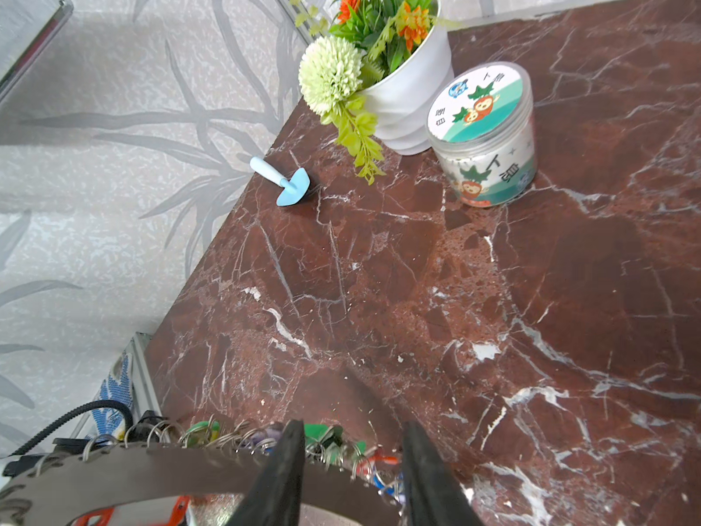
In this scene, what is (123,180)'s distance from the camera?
553 millimetres

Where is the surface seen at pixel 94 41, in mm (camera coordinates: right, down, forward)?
(-407, -331, 473)

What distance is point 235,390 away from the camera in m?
0.40

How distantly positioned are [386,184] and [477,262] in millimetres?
164

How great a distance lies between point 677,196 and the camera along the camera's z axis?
22.1 cm

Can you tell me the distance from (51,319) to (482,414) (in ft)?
2.41

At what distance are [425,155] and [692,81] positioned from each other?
0.749 feet

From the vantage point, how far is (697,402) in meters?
0.18

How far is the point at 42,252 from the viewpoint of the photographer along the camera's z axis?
0.51 metres

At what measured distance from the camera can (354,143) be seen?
286 millimetres

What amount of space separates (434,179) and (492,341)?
18.7 cm

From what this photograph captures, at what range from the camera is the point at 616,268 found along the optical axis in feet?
0.74

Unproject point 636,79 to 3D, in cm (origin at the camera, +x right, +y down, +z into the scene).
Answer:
(25.9, -15.6, 27.1)

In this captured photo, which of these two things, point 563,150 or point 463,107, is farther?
point 563,150

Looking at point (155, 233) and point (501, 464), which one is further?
point (155, 233)

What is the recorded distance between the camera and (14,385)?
0.54m

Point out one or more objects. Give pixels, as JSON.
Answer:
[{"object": "keyring", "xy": [168, 469]}]

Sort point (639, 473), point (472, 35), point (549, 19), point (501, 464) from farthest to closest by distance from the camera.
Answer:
point (472, 35)
point (549, 19)
point (501, 464)
point (639, 473)
